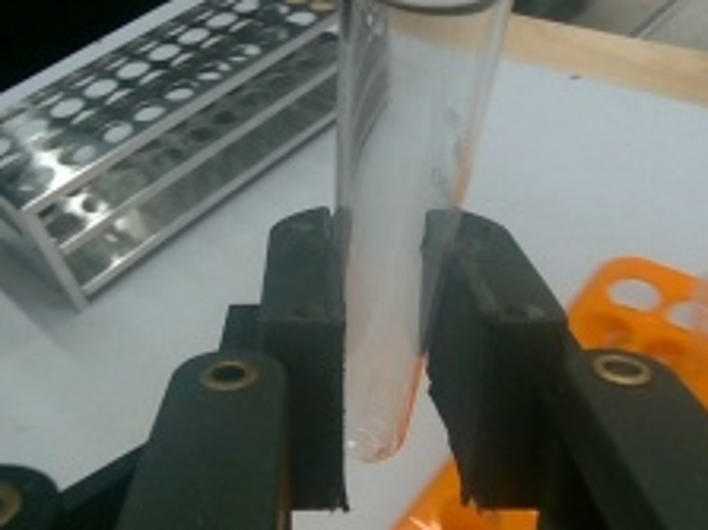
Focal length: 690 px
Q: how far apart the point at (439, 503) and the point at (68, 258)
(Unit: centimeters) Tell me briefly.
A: As the crow flies, the point at (439, 503) to the point at (68, 258) is 23.5 cm.
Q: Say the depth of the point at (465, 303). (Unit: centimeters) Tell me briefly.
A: Along the camera's viewing axis, the point at (465, 303) is 8.5 cm out.
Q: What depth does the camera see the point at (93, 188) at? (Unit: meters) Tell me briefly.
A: Relative to the camera, the point at (93, 188) sits at a depth of 0.358 m.
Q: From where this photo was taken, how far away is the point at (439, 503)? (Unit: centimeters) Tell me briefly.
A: The point at (439, 503) is at a depth of 21.3 cm.
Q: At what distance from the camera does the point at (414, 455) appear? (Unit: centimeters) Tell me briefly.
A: In this image, the depth of the point at (414, 455) is roughly 28.0 cm.
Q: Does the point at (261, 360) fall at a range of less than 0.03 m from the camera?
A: No
